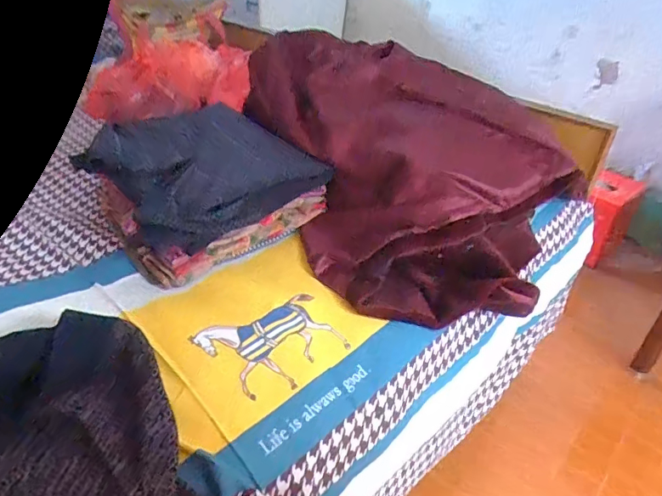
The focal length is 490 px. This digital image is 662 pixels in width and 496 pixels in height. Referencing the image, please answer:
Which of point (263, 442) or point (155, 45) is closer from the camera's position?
point (263, 442)

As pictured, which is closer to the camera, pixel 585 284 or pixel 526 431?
pixel 526 431

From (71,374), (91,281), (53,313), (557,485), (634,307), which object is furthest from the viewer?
(634,307)

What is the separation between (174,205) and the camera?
0.690 meters

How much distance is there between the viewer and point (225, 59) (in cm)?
130.0

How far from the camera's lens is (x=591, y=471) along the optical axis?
1.073 metres

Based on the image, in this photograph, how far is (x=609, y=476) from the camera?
1.066 meters

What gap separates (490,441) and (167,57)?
43.87 inches

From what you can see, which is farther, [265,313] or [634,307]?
[634,307]

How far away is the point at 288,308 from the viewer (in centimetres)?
66.0

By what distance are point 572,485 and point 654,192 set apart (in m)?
1.034

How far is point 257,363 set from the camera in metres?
0.592

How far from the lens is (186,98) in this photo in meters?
1.094

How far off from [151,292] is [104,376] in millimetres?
185

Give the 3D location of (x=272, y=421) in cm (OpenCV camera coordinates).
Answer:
(-6.6, 19.5, 54.7)

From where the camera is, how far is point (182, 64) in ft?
3.537

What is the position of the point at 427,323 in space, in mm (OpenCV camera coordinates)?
(137, 106, 690)

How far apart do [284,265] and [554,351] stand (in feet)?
3.010

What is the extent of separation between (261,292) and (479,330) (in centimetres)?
34.1

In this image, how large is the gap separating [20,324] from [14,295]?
0.258 ft

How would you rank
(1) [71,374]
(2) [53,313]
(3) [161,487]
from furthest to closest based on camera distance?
(2) [53,313]
(1) [71,374]
(3) [161,487]

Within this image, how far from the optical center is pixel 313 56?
2.844 ft

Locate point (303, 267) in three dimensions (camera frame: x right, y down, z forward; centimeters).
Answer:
(-4.1, 2.9, 73.2)
